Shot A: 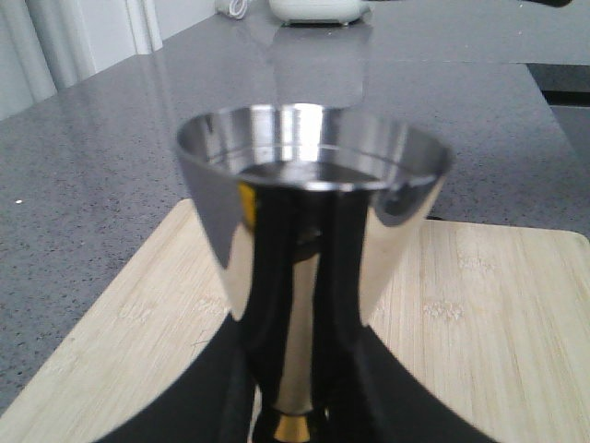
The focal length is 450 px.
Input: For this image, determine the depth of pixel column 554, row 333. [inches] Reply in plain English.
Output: Its depth is about 8.8 inches.
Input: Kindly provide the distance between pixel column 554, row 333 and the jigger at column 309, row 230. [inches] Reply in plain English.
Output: Roughly 8.3 inches in a straight line.
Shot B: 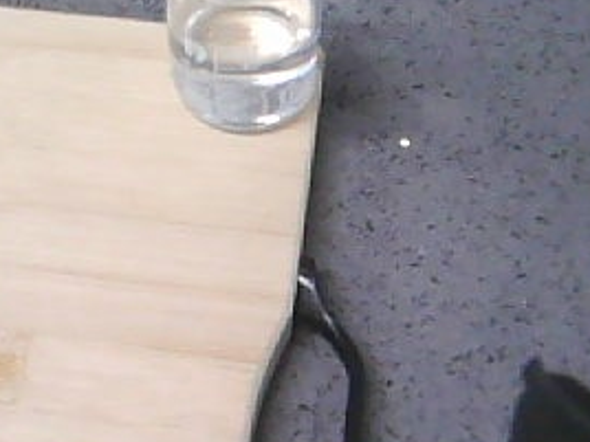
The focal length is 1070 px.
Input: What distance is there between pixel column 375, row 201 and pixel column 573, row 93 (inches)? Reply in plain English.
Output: The distance is about 3.1 inches.
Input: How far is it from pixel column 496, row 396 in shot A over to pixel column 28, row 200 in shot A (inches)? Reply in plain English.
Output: It's about 14.8 inches.
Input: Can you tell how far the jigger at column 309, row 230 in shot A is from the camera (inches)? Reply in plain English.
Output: Roughly 2.4 inches from the viewpoint.
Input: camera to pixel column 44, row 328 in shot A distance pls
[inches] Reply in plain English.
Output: That's 10.4 inches.
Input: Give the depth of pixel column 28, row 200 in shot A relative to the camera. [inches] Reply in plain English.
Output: 15.3 inches or so.
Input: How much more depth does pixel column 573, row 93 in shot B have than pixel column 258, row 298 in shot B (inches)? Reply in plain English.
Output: 2.7 inches.
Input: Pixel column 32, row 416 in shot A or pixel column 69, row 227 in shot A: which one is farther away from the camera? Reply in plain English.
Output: Pixel column 69, row 227 in shot A, by depth.
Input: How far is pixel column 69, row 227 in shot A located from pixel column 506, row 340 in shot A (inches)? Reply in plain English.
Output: The distance is about 12.1 inches.
